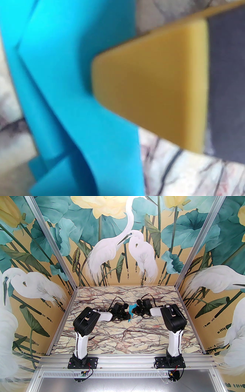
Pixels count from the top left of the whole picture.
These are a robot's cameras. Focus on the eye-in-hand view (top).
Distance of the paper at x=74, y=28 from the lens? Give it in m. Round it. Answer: roughly 0.08m
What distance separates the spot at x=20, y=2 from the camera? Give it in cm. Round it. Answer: roughly 7cm
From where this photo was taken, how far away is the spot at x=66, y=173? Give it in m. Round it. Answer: roughly 0.08m
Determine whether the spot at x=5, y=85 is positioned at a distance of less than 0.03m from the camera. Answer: no
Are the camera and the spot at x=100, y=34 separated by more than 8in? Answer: no
